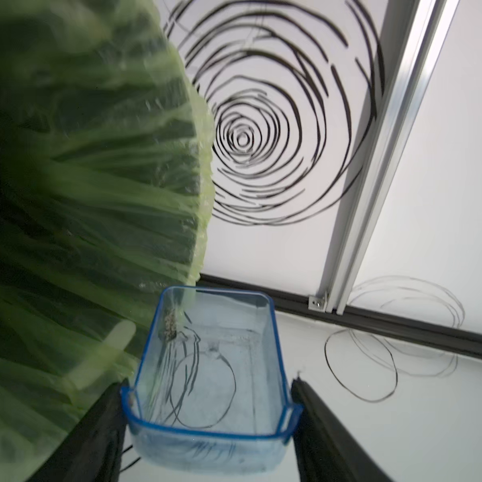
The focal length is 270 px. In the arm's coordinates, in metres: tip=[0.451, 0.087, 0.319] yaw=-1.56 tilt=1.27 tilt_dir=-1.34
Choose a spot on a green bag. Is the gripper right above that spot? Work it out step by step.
Green bag: pixel (81, 221)
Spot straight below the gripper: (153, 378)
Gap right in the picture ≈ 0.112 m (as if seen from straight overhead; perspective puts the point's pixel left of the landing spot)
Gap up in the picture ≈ 0.028 m
Picture right, in the arm's axes = (cos(yaw), sin(yaw)) = (cos(-1.56), sin(-1.56)) = (0.011, -1.000)
Picture up, in the arm's axes = (-sin(yaw), cos(yaw)) = (1.000, 0.011)
Move = gap right × picture right + gap up × picture up = 0.112 × (0.011, -1.000) + 0.028 × (1.000, 0.011) = (0.029, -0.112) m
Target = tip + move = (0.451, 0.087) + (0.029, -0.112) = (0.480, -0.025) m
Length of the move = √(0.029² + (-0.112)²) = 0.116 m
Lined up (within 0.02 m)? 0.116 ≥ 0.02, so no
